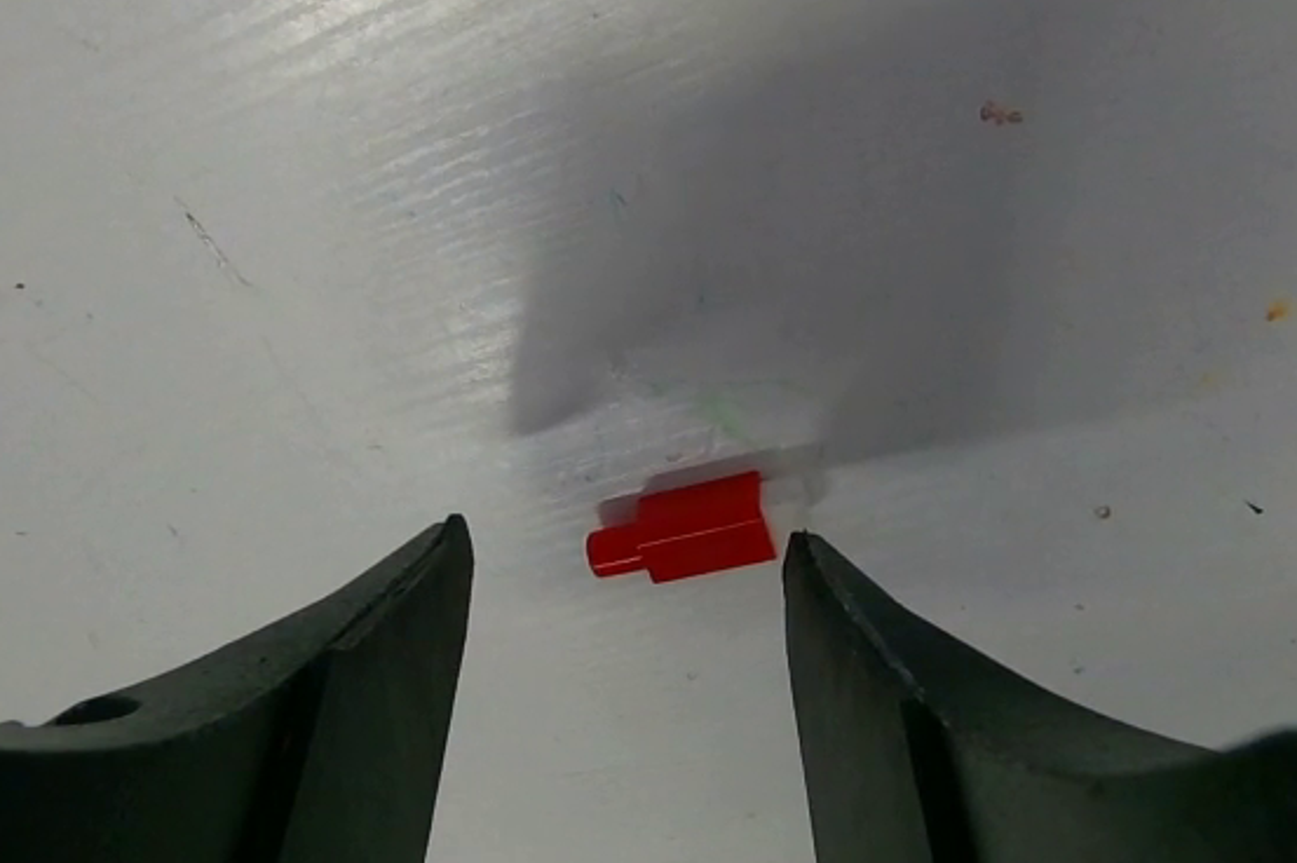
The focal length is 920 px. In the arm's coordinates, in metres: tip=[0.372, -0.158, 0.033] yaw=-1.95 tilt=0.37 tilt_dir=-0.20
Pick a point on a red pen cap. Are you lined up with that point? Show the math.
Red pen cap: pixel (681, 531)
Where the gripper would land: (643, 472)
Error right in the image ≈ 0.008 m
Error up in the image ≈ -0.006 m
Image right, in the arm's axes = (cos(yaw), sin(yaw)) = (cos(-1.95), sin(-1.95)) = (-0.370, -0.929)
Image up, in the arm's axes = (-sin(yaw), cos(yaw)) = (0.929, -0.370)
Move = error right × image right + error up × image up = 0.008 × (-0.370, -0.929) + (-0.006) × (0.929, -0.370) = (-0.009, -0.005) m
New position = tip + move = (0.372, -0.158) + (-0.009, -0.005) = (0.363, -0.163) m
Length of the move = √((-0.009)² + (-0.005)²) = 0.010 m
Lined up (within 0.02 m)? 0.010 < 0.02, so yes
